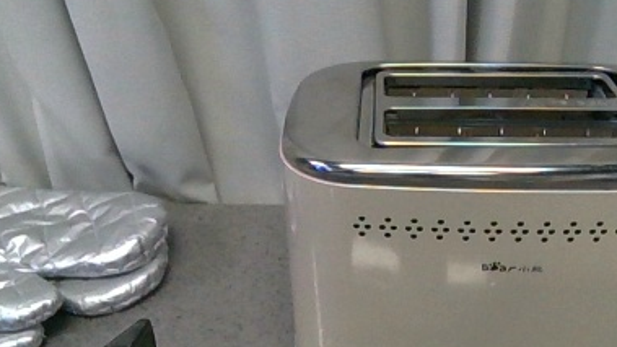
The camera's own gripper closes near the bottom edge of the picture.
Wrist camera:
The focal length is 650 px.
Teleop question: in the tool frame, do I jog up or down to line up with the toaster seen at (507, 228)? down
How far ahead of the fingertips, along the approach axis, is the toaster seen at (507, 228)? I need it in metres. approx. 0.201 metres
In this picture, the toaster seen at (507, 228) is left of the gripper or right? right
